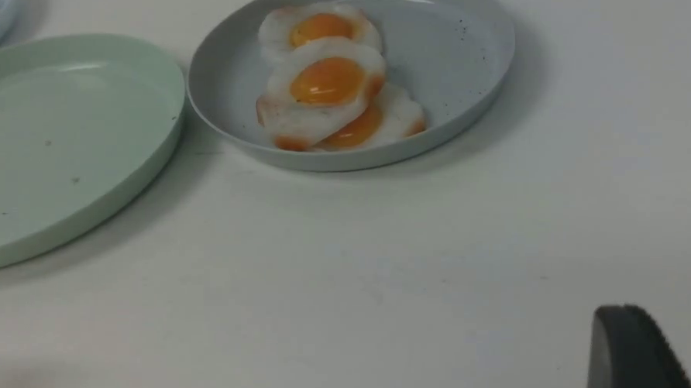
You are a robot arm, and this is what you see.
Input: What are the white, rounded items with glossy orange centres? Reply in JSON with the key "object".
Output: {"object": "fried eggs"}
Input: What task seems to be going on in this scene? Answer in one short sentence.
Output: The robot seems to be moving toy food between plates on a table.
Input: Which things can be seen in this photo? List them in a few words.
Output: Plates, fried eggs, white table, dark gripper tip
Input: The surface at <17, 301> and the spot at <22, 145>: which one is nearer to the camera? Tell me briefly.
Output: The surface at <17, 301> is closest.
